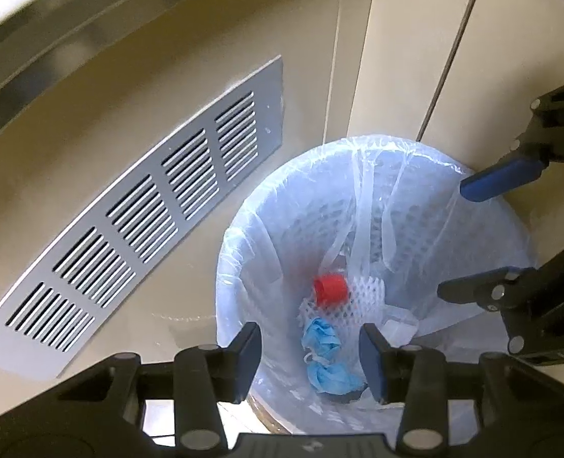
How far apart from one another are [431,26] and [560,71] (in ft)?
0.308

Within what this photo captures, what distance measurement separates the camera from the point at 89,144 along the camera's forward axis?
136 millimetres

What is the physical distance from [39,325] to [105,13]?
0.150 m

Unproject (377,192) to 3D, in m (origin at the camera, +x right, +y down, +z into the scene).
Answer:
(0.083, -0.032, 0.327)

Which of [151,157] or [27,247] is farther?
[151,157]

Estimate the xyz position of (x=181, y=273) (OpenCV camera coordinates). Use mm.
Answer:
(-71, 31, 261)

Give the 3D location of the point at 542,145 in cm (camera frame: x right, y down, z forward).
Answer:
(12.4, -4.1, 14.8)

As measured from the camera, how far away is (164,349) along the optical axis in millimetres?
303

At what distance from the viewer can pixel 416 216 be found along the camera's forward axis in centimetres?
33.6

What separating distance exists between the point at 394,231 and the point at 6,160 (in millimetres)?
332

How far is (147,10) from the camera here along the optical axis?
0.378ft

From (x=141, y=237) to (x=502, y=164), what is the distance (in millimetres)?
199

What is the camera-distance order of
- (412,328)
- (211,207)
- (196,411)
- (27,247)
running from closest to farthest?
(196,411) → (27,247) → (211,207) → (412,328)

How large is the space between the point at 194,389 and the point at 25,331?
0.136 m

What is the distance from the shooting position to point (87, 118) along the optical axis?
0.128m

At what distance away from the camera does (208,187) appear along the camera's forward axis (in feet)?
0.745

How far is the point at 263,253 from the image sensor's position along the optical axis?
0.297 m

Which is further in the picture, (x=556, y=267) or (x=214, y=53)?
(x=214, y=53)

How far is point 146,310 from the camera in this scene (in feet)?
0.818

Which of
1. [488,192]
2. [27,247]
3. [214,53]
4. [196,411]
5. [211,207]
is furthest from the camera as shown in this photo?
[211,207]

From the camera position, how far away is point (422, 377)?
3.14 inches

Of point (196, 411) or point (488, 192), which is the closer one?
point (196, 411)

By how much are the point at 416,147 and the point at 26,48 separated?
0.282m
